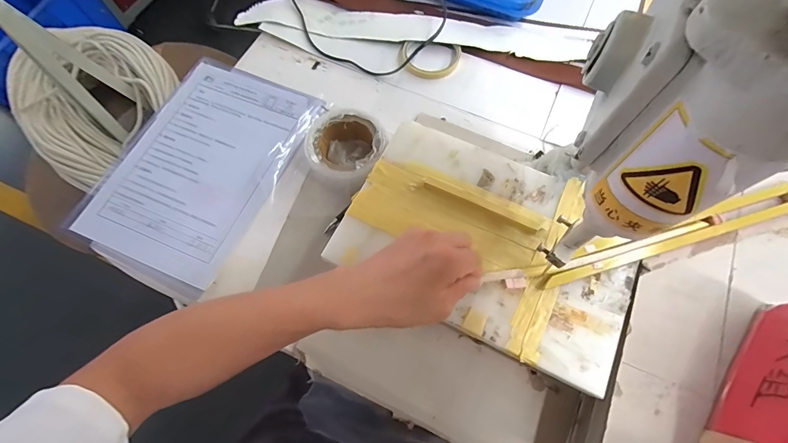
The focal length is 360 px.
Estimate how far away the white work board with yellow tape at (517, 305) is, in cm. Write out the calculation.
Edge pixels: (354, 195), (621, 327)
Actual size ≈ 31.3 cm
Apparent size = √((621 - 354)² + (327 - 195)²) = 298 px
Depth = focal length × actual size / apparent size = 360 × 31.3 / 298 = 37.8 cm
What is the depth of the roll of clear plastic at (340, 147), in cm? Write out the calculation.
Edge pixels: (366, 113), (320, 182)
Actual size ≈ 10.8 cm
Apparent size = √((366 - 320)² + (182 - 113)²) = 83 px
Depth = focal length × actual size / apparent size = 360 × 10.8 / 83 = 46.8 cm
